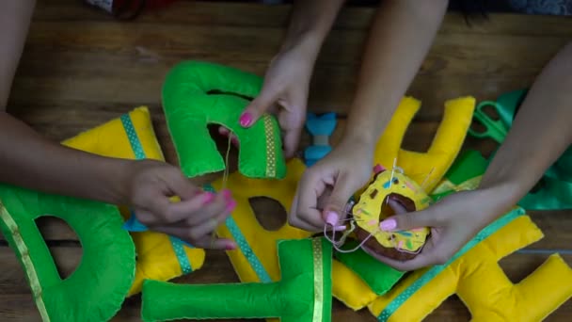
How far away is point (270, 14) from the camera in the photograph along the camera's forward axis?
3.49ft

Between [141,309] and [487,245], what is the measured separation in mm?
501

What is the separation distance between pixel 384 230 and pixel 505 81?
0.47m

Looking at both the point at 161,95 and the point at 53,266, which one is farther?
the point at 161,95

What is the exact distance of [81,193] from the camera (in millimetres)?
768

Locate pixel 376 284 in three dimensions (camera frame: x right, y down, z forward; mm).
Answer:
(124, 169, 799)

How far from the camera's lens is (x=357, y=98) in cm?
89

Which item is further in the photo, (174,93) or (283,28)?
(283,28)

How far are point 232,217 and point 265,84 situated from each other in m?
0.20

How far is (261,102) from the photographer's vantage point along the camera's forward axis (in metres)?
0.85

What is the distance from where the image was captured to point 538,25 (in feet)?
3.62

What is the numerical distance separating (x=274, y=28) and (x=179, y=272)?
1.56 feet

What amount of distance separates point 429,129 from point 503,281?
29cm

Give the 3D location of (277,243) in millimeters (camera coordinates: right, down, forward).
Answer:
(-13, 116, 825)

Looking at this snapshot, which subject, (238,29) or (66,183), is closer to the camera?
(66,183)

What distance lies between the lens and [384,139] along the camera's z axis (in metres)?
0.91

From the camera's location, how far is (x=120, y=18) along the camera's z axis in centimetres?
102

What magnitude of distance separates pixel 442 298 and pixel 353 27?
0.51m

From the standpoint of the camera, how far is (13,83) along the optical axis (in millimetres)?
958

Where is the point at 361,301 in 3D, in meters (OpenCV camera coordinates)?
(0.11, 0.20, 0.82)

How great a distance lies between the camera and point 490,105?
102 cm
